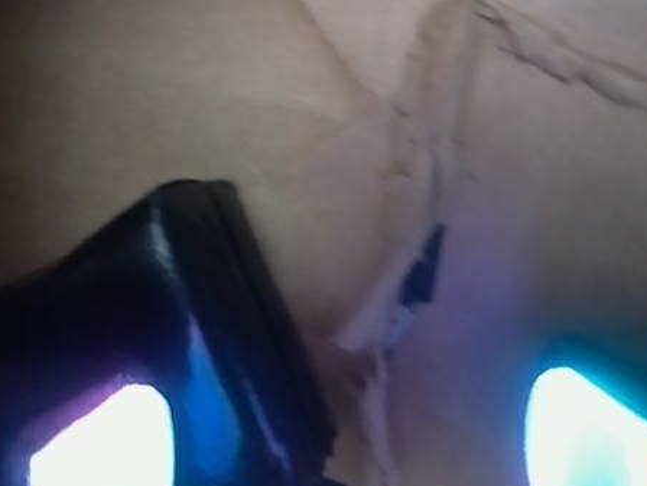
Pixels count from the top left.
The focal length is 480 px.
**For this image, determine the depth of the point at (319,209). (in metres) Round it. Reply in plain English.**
From the viewpoint of this photo, the point at (319,209) is 0.08 metres away.

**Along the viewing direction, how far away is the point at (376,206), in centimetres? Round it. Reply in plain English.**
The camera sees the point at (376,206) at a depth of 7 centimetres.

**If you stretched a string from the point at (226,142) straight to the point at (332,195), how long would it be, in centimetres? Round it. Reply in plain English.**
The point at (332,195) lies at a distance from the point at (226,142) of about 2 centimetres.

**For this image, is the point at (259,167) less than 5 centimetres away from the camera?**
No.

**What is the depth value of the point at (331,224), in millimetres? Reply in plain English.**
The z-distance from the camera to the point at (331,224) is 76 millimetres.

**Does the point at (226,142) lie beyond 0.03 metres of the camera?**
Yes.

